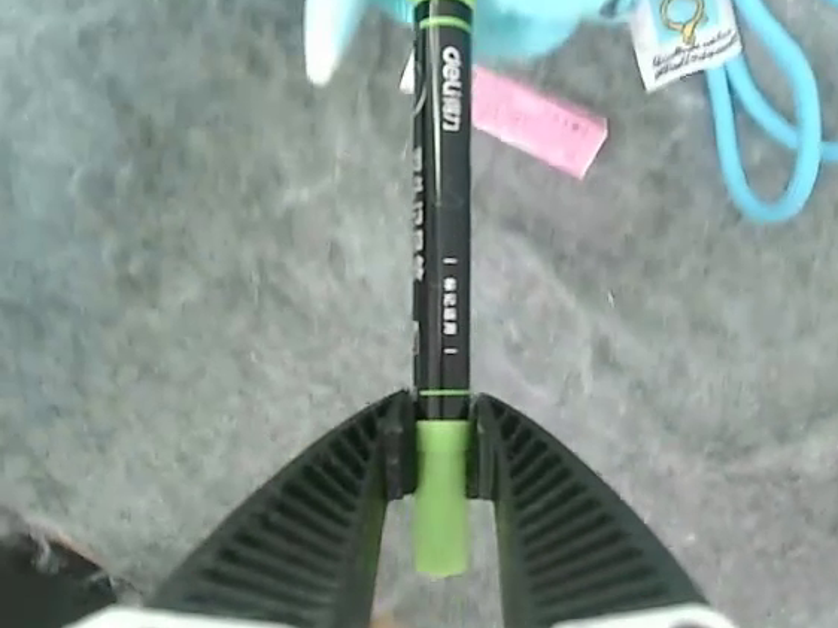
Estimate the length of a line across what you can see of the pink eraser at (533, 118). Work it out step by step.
Actual size ≈ 1.7 cm
Opposite edges: (520, 148), (545, 94)
Apparent size = √((545 − 520)² + (148 − 94)²) = 60 px
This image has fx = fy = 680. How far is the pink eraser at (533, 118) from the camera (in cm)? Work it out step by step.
Distance = focal length × actual size / apparent size = 680 × 1.7 / 60 = 19.3 cm
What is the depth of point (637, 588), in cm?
8.5
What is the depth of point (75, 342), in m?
0.229
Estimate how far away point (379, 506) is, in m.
0.111
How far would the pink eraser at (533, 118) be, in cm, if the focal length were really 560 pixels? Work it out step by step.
Distance = focal length × actual size / apparent size = 560 × 1.7 / 60 = 15.9 cm
